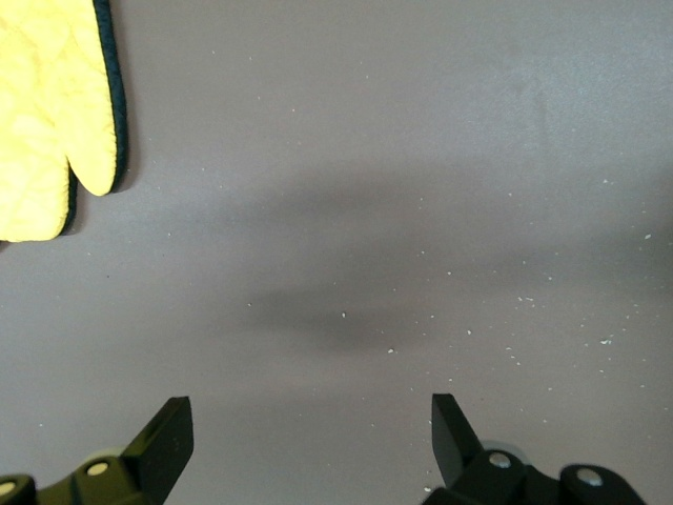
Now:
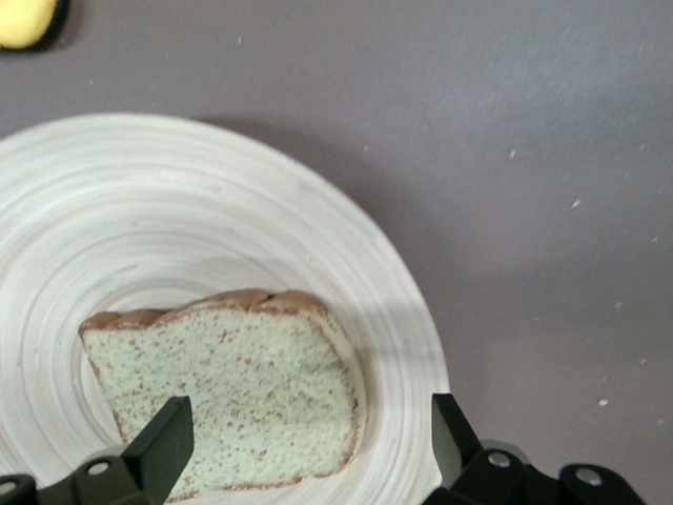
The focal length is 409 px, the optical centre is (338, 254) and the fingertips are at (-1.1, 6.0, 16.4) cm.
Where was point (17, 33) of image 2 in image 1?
[45, 234]
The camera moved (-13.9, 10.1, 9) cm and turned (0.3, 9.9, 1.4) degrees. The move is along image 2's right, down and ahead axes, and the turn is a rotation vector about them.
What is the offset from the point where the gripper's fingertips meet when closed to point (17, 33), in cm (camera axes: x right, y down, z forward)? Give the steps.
Match in image 1: (45, 234)
Lens distortion: small
Without the rotation = (45, 234) rotated by (-0.3, -9.9, -1.4) degrees = (-79, 242)
Parallax in y = 242 - 33 = 209 px
Pixels from centre = 242 - 254 = -12 px
Depth = (focal length × move down - pixels from centre × move ahead) / parallax = (409 × 10.1 - (-12) × 9) / 209 = (4130.9 - (-108)) / 209 = 4238.9 / 209 = 20.3 cm
Right of the camera ≈ -16.1 cm
Down from the camera ≈ -11.1 cm
From the fingertips = (right, down, depth) - fingertips = (-16.1, -11.1, 20.3) - (-1.1, 6.0, 16.4) = (-15.0, -17.1, 3.9) cm
Between the fingers? no
